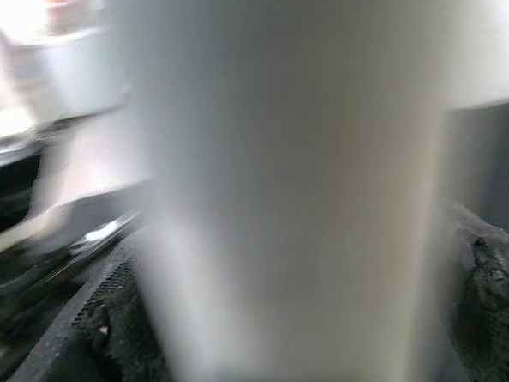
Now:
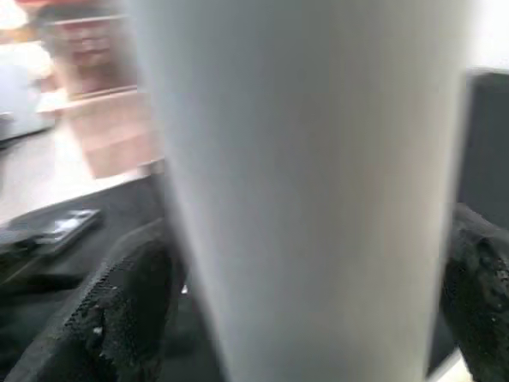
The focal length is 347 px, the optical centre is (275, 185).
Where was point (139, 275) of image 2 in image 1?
on the gripper
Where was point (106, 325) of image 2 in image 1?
on the gripper
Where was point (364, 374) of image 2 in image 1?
out of view
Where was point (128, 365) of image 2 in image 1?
on the gripper
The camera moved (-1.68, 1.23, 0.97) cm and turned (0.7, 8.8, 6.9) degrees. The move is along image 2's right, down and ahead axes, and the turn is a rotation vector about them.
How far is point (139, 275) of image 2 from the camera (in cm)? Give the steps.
Match in image 1: it moves with the camera, so can't triangulate
Estimated depth ≈ 6.7 cm
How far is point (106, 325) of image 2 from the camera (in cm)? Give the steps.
Match in image 1: it moves with the camera, so can't triangulate
Estimated depth ≈ 6.0 cm
